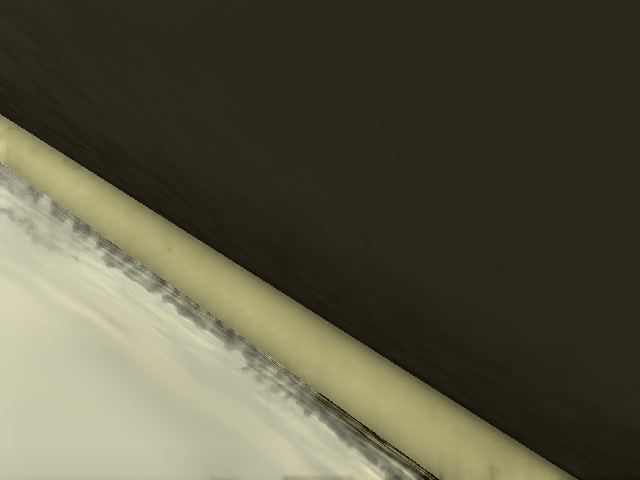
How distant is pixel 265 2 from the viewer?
0.113 m

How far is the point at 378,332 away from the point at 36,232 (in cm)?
36.0

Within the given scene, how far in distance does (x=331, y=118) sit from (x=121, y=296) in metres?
0.111

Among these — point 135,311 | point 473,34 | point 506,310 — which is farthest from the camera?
point 506,310

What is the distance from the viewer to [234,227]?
42.3cm

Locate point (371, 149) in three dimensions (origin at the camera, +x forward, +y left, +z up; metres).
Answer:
(0.144, -0.020, 0.036)

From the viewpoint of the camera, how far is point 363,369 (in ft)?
1.883

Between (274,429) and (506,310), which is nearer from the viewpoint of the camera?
(274,429)

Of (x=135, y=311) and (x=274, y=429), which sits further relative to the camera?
(x=135, y=311)

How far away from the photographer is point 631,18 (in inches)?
2.58

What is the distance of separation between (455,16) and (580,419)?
0.305m

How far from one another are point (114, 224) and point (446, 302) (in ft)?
2.468

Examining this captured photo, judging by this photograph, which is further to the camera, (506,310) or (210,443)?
(506,310)

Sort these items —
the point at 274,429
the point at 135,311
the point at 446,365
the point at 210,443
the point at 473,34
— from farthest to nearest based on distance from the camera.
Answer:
the point at 446,365
the point at 135,311
the point at 274,429
the point at 473,34
the point at 210,443

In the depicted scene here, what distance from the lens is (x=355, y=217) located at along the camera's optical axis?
20.5 centimetres

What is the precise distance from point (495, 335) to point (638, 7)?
0.659 feet

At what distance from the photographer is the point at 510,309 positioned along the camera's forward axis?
0.188 meters

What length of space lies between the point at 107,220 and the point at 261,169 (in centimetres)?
69.4

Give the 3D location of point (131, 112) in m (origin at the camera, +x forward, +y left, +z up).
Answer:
(0.288, 0.148, 0.100)

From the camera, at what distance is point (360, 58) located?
109 millimetres

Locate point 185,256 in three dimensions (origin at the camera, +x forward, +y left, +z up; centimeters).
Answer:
(71.4, 26.3, -3.2)

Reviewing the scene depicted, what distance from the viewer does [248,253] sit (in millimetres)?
516

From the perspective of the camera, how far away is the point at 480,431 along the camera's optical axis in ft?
1.689
